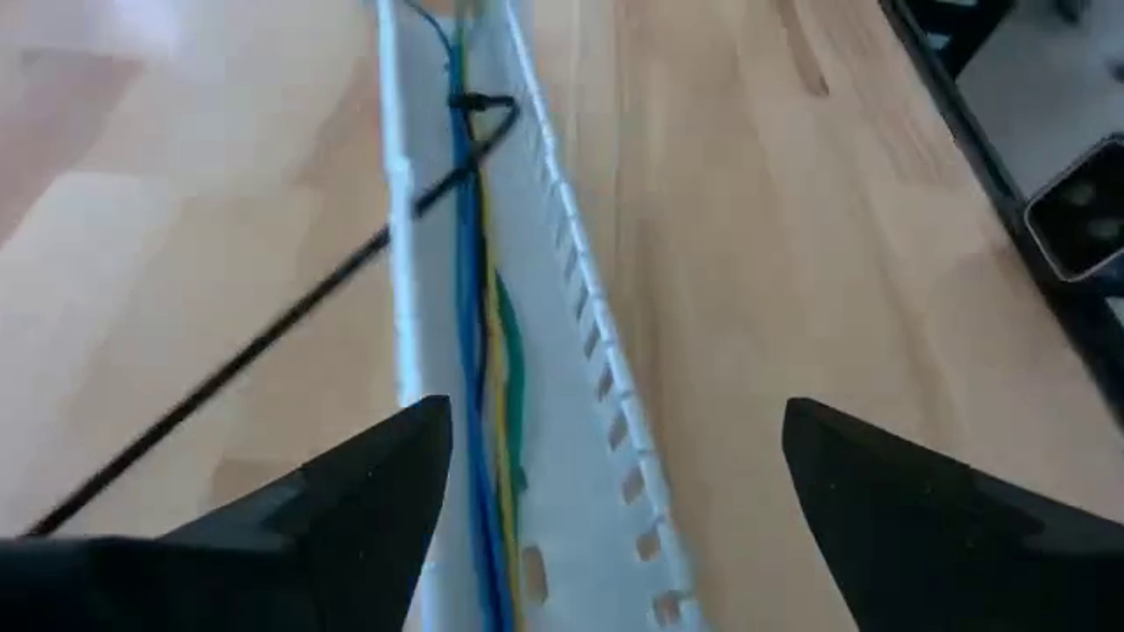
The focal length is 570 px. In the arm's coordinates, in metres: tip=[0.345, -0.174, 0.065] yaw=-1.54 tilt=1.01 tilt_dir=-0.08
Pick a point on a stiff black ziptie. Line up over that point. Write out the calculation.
Stiff black ziptie: at (360, 257)
Where the gripper would land: (560, 536)
Error right in the picture ≈ -0.076 m
Error up in the picture ≈ 0.096 m
Picture right, in the arm's axes = (cos(yaw), sin(yaw)) = (cos(-1.54), sin(-1.54)) = (0.031, -1.000)
Picture up, in the arm's axes = (-sin(yaw), cos(yaw)) = (1.000, 0.031)
Move = error right × picture right + error up × picture up = -0.076 × (0.031, -1.000) + 0.096 × (1.000, 0.031) = (0.094, 0.079) m
Target = tip + move = (0.345, -0.174) + (0.094, 0.079) = (0.439, -0.095) m
Length of the move = √(0.094² + 0.079²) = 0.123 m
Lined up to begin with (within 0.02 m)? 0.123 ≥ 0.02, so no
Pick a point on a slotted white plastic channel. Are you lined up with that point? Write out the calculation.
Slotted white plastic channel: at (594, 511)
Where the gripper would land: (560, 536)
Error right in the picture ≈ 0.010 m
Error up in the picture ≈ 0.008 m
Picture right, in the arm's axes = (cos(yaw), sin(yaw)) = (cos(-1.54), sin(-1.54)) = (0.031, -1.000)
Picture up, in the arm's axes = (-sin(yaw), cos(yaw)) = (1.000, 0.031)
Move = error right × picture right + error up × picture up = 0.010 × (0.031, -1.000) + 0.008 × (1.000, 0.031) = (0.008, -0.010) m
Target = tip + move = (0.345, -0.174) + (0.008, -0.010) = (0.353, -0.184) m
Length of the move = √(0.008² + (-0.010)²) = 0.013 m
Lined up (within 0.02 m)? 0.013 < 0.02, so yes
